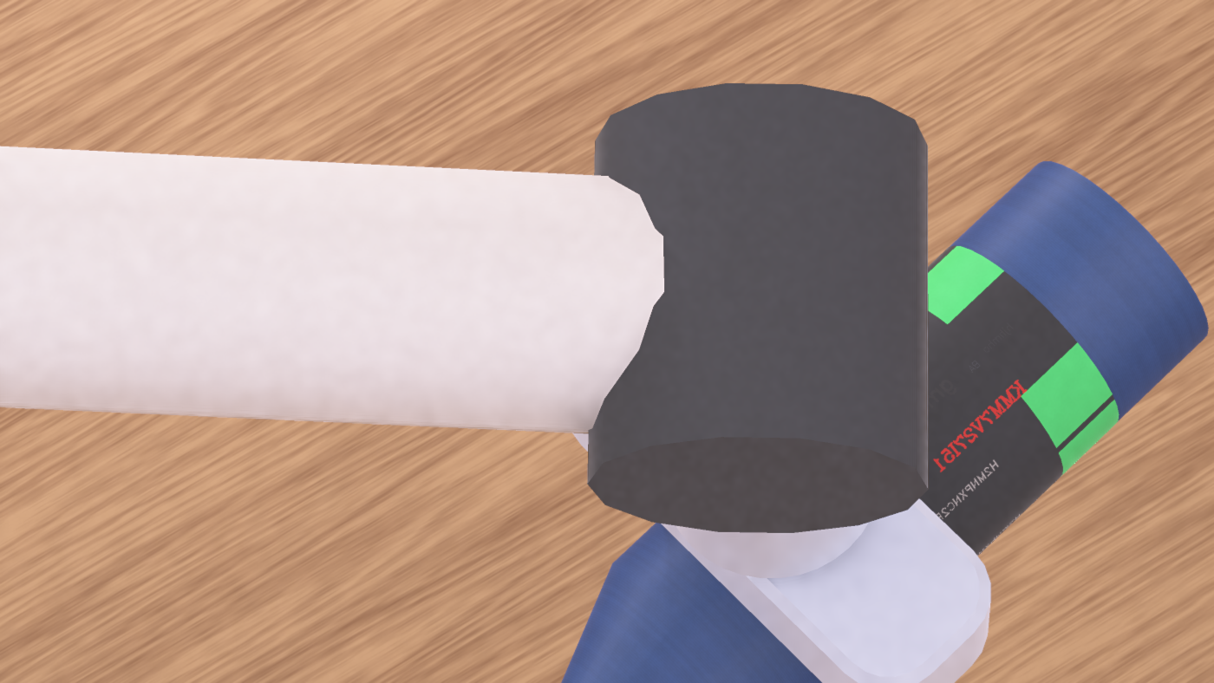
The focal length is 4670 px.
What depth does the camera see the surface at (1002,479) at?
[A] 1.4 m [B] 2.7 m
A
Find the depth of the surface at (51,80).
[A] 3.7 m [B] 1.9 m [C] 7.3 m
B
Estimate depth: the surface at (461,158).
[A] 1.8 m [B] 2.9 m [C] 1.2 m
A
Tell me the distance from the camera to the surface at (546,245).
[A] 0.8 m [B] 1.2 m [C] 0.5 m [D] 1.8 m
B
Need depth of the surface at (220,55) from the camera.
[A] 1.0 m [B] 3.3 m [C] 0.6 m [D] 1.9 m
D
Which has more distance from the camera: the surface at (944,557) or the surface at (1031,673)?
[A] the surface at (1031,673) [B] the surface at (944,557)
A
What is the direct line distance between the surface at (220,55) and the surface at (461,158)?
0.1 m.
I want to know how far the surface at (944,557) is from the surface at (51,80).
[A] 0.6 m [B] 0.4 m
A
